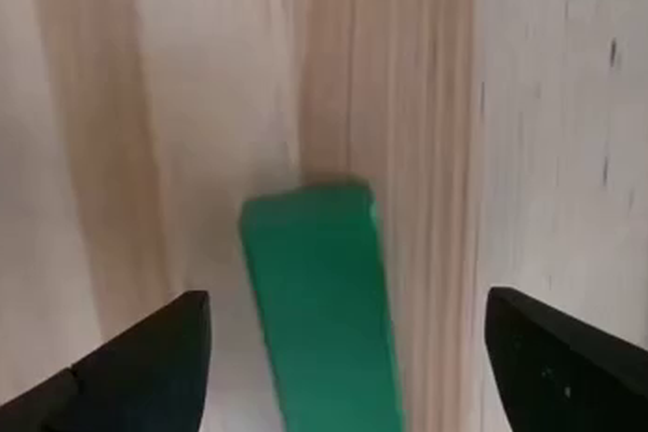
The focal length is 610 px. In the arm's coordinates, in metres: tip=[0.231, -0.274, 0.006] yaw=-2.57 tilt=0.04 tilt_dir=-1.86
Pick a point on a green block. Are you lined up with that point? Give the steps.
Green block: pixel (310, 228)
Spot straight below the gripper: (354, 299)
Error right in the image ≈ -0.008 m
Error up in the image ≈ 0.015 m
Image right, in the arm's axes = (cos(yaw), sin(yaw)) = (cos(-2.57), sin(-2.57)) = (-0.841, -0.541)
Image up, in the arm's axes = (-sin(yaw), cos(yaw)) = (0.541, -0.841)
Move = error right × image right + error up × image up = -0.008 × (-0.841, -0.541) + 0.015 × (0.541, -0.841) = (0.015, -0.008) m
Target = tip + move = (0.231, -0.274) + (0.015, -0.008) = (0.246, -0.282) m
Distance to move = √(0.015² + (-0.008)²) = 0.017 m
Lined up (within 0.02 m)? 0.017 < 0.02, so yes
